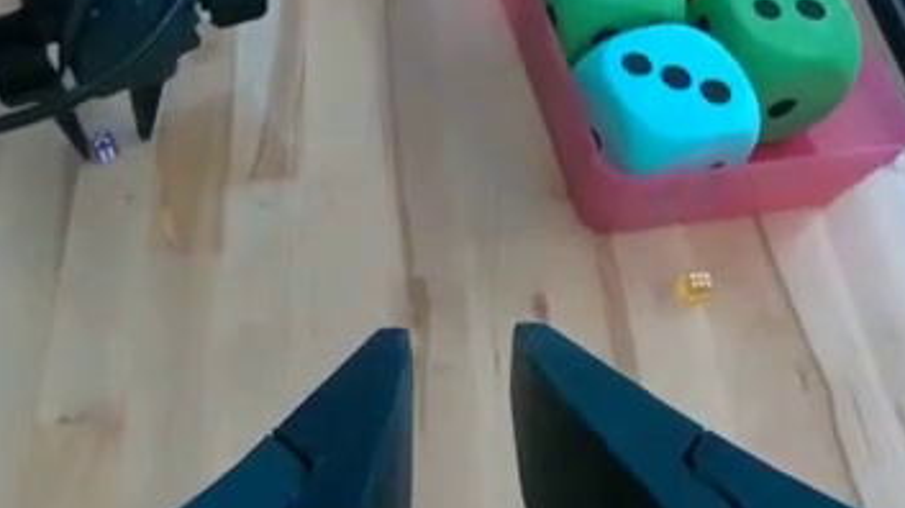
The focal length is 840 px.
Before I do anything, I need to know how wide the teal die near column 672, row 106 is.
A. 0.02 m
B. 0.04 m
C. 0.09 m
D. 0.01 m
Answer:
C.
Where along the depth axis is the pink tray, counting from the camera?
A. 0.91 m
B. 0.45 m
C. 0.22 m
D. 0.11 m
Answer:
B.
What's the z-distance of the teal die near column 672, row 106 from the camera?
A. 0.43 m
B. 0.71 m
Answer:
A.
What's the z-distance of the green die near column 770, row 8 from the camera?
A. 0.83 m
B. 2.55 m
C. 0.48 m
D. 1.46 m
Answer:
C.
